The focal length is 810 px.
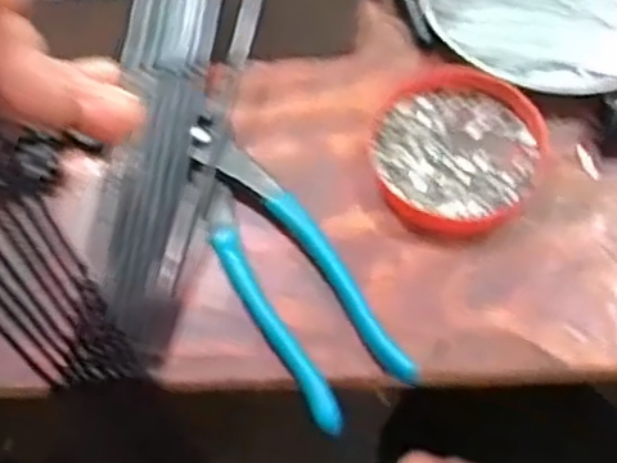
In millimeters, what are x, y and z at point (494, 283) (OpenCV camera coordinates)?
(83, 23, 356)

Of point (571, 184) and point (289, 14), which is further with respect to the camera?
point (289, 14)

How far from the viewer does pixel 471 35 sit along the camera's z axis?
409 millimetres

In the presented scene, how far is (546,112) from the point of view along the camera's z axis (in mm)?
387

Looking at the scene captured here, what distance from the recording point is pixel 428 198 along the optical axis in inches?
14.64

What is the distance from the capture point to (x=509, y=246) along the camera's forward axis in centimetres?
36.3

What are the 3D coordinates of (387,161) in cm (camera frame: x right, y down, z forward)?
(3.8, -3.3, 38.1)

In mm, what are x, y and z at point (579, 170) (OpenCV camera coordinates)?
(128, -29, 376)

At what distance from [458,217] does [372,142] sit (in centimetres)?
5.6

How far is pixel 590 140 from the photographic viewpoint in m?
0.382

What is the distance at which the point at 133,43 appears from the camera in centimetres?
39.2

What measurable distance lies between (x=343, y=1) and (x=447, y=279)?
156 mm

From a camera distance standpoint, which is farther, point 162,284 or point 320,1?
point 320,1

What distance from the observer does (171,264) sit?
366 mm

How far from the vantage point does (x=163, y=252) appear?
0.368 metres

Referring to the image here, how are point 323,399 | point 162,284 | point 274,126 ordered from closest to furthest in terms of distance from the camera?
1. point 323,399
2. point 162,284
3. point 274,126

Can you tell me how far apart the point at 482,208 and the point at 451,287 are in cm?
4.0

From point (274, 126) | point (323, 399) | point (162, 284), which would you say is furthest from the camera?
point (274, 126)

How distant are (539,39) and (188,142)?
0.604 feet

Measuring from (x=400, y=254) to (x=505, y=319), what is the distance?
0.055m

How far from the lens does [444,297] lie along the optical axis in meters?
0.354

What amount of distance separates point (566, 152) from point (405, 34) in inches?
4.18

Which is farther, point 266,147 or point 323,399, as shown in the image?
point 266,147
